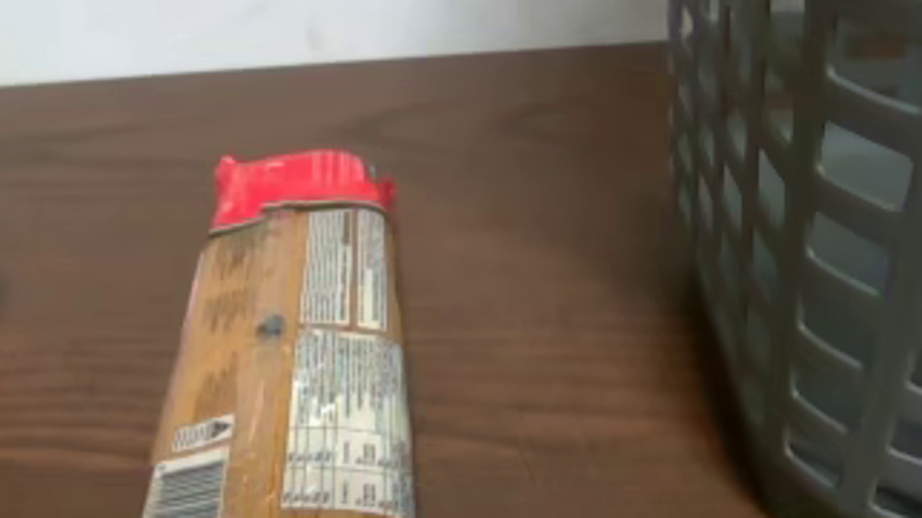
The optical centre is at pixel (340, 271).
With axes x right, y down, z forward, give the vector in m that goes from the camera to the white printed label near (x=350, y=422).
(0.003, 0.049, 0.302)
